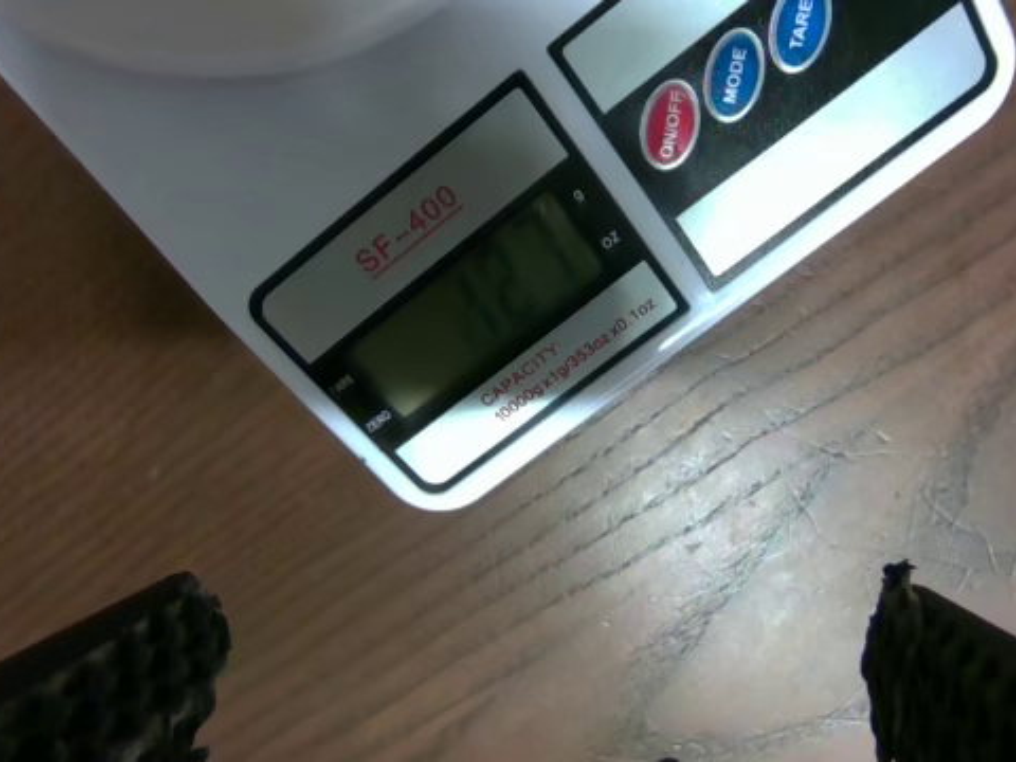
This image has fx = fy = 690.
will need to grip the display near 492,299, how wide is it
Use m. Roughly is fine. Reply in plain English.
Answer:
Width-wise, the display near 492,299 comes in at 0.02 m.
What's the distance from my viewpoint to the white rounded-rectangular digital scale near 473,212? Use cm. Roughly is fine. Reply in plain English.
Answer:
The camera is separated from the white rounded-rectangular digital scale near 473,212 by 13 cm.
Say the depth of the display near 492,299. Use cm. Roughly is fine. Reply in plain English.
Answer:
From where the picture was taken, the display near 492,299 is about 14 cm away.
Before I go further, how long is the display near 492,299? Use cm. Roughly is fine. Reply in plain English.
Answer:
In the real world, the longest dimension of the display near 492,299 is about 5 cm.
